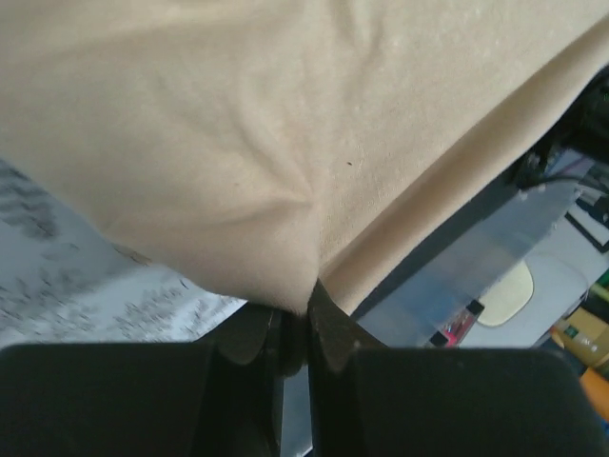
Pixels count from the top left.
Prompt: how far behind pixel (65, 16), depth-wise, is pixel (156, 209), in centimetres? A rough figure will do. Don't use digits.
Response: three centimetres

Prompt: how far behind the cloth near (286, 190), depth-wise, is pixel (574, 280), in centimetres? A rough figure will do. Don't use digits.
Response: one hundred eighty-six centimetres

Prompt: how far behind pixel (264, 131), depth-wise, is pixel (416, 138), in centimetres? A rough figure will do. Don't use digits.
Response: four centimetres

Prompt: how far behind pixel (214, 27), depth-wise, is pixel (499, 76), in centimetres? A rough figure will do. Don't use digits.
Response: seven centimetres

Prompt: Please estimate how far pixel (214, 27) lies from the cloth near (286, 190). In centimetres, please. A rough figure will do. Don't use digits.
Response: six centimetres

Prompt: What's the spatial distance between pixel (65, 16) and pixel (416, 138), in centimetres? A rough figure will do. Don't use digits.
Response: thirteen centimetres

